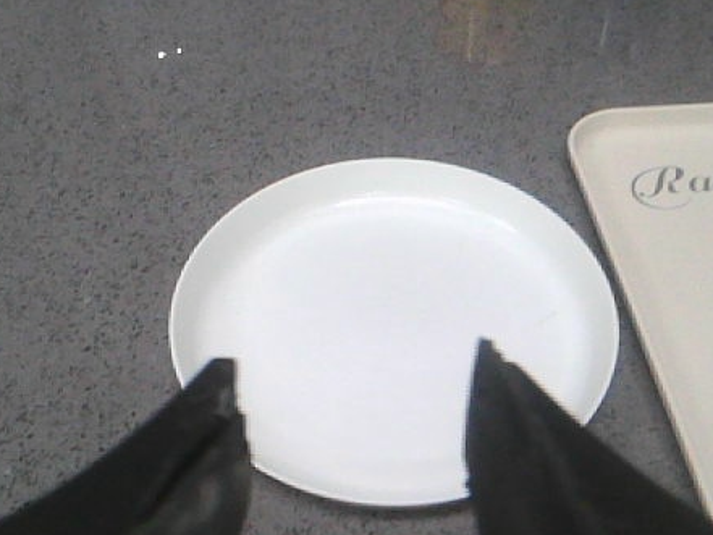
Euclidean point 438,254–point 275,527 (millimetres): 150
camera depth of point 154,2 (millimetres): 554
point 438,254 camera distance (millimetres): 376
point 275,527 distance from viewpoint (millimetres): 285
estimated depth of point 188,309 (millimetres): 340
